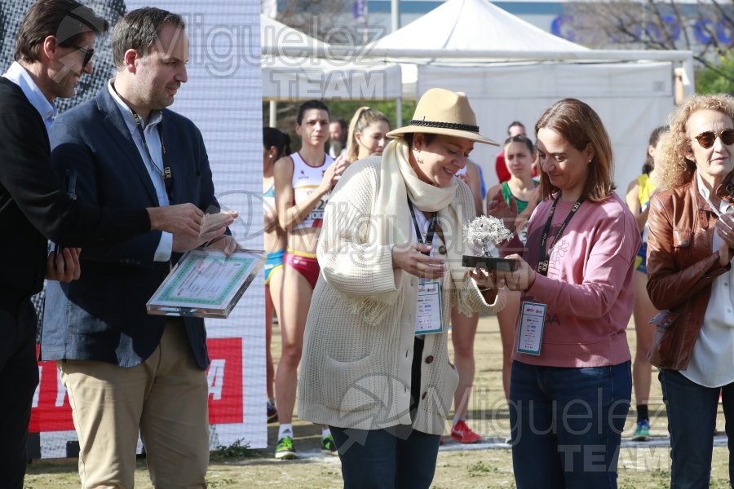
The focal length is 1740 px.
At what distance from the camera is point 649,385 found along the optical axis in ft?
37.7

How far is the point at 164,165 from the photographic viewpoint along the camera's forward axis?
6.13 meters

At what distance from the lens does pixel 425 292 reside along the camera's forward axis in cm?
637

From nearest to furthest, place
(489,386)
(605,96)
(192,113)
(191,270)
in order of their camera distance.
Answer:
(191,270) → (192,113) → (489,386) → (605,96)

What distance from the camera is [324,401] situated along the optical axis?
6.21 meters

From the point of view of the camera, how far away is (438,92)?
638cm

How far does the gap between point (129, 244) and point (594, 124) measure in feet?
6.00

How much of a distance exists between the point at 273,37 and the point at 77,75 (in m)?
15.0

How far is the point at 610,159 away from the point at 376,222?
0.98 meters

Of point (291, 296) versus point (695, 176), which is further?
point (291, 296)

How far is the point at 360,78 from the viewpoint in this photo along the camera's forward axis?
1953cm

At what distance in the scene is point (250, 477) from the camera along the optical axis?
9646mm

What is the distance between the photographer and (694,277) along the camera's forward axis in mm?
6462

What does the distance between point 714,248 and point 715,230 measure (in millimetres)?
127

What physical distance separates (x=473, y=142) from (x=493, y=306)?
70 cm

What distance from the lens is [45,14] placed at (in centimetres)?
547

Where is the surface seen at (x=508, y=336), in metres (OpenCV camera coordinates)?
(0.93, 0.61, 11.46)

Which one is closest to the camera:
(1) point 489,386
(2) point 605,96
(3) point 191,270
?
(3) point 191,270

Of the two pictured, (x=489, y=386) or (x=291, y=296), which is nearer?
(x=291, y=296)

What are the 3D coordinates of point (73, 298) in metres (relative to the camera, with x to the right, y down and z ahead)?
(-0.97, 0.18, 5.76)

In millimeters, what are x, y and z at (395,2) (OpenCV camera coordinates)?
(644, -5394, 38583)

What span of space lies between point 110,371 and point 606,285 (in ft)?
5.78
